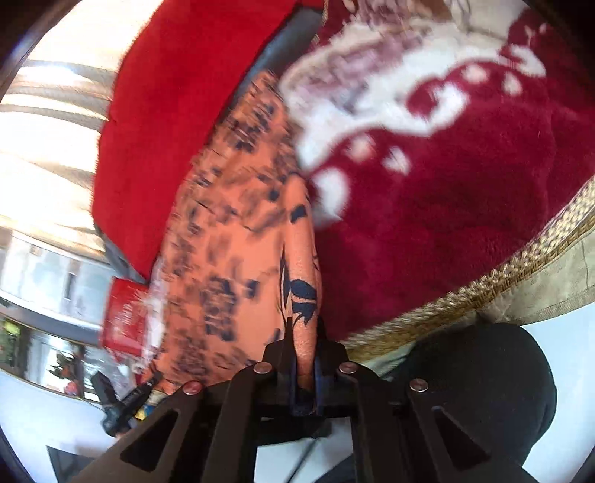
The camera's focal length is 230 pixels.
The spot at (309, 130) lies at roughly 16.7 cm from the camera.
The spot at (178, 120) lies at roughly 46.7 cm from the camera.
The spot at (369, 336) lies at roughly 13.6 cm from the camera.
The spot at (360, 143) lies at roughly 13.0 cm from the camera.
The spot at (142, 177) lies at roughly 61.2 cm from the camera.
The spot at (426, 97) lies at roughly 9.9 cm from the camera.
